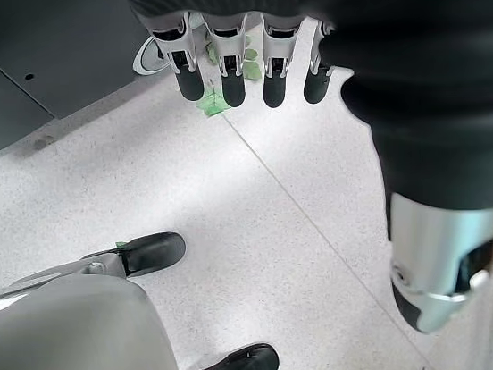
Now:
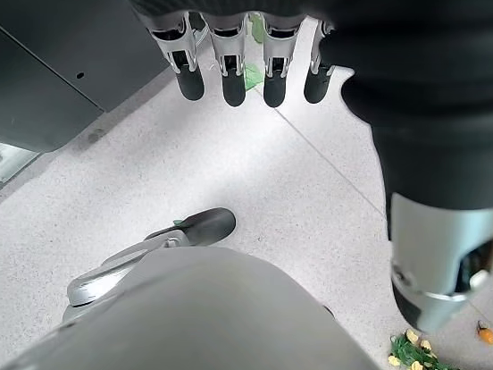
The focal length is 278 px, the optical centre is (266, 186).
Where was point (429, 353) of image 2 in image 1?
out of view
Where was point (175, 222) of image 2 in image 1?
[117, 243]
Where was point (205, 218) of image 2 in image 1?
[152, 242]
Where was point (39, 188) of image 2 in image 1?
out of view
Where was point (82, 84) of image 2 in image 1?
[31, 86]
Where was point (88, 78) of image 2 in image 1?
[39, 80]
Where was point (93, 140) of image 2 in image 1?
[39, 147]
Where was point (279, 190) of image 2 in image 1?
[236, 218]
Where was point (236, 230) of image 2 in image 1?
[185, 257]
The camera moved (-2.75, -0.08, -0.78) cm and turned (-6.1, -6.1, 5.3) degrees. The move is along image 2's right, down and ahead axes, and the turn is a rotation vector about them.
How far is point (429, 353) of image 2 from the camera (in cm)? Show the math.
Same point in image 1: out of view, so can't triangulate
Depth ~ 59.0 cm
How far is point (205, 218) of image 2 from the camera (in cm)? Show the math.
Same point in image 1: (152, 242)
Lens distortion: small
Corrected for the turn = (152, 242) rotated by (6.1, 6.1, -5.3) degrees = (191, 219)
Parallax in x = 191 - 205 = -14 px
Pixels from centre = 191 - 266 = -75 px
Depth = (focal length * move right - pixels from centre * move ahead) / parallax = (278 * (-2.75) - (-75) * (-0.78)) / (-14) = (-764.5 - 58.5) / (-14) = -823 / (-14) = 58.8 cm
